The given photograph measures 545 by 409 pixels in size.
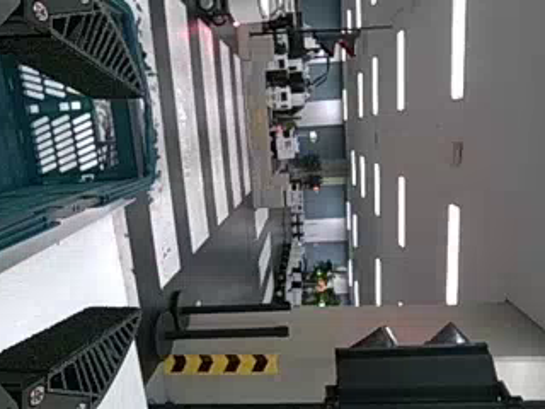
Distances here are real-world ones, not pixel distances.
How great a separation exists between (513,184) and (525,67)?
2.913 feet

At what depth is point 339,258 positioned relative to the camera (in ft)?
37.30

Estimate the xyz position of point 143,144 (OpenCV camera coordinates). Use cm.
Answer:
(-15.1, -7.2, 43.8)

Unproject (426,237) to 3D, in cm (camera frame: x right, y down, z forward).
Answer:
(216.3, 46.5, 513.4)

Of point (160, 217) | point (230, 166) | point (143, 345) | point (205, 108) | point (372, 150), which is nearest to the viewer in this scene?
point (143, 345)

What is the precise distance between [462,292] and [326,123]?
7909 millimetres

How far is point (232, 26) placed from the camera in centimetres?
557.3

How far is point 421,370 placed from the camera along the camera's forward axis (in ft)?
5.50

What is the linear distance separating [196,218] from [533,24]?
3059 mm

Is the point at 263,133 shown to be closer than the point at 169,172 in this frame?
No

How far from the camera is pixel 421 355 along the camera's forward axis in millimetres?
1699

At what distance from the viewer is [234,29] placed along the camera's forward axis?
5.67m

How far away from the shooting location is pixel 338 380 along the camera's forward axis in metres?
1.73

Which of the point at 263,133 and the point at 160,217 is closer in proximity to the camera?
the point at 160,217

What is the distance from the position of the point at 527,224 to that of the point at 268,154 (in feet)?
17.52

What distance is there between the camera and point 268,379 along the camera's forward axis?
8.195 feet

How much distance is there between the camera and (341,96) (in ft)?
35.77

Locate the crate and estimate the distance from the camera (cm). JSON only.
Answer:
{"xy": [55, 205], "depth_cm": 30.0}
